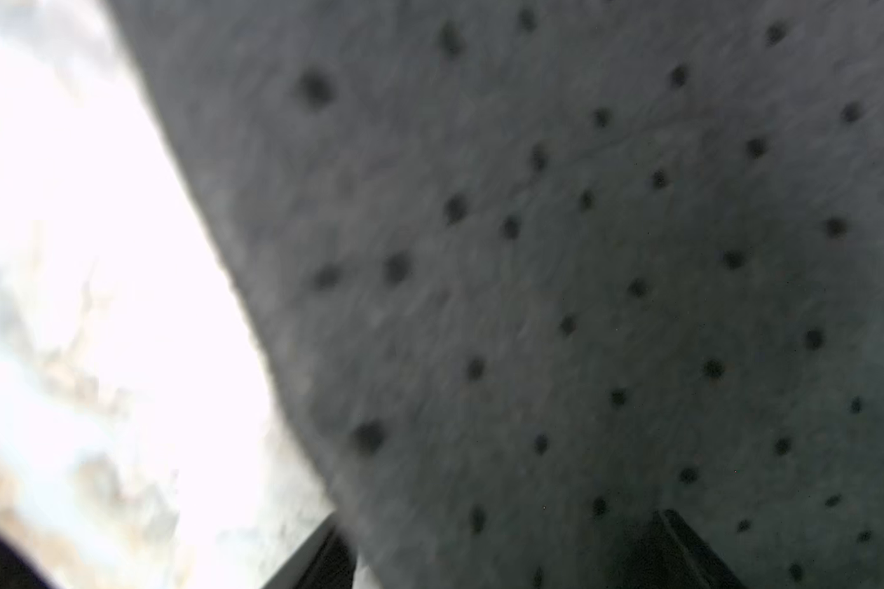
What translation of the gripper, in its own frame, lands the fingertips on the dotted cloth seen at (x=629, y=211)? 30 millimeters right / 62 millimeters up / 27 millimeters forward.
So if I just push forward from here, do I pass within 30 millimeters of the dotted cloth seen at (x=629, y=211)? No.
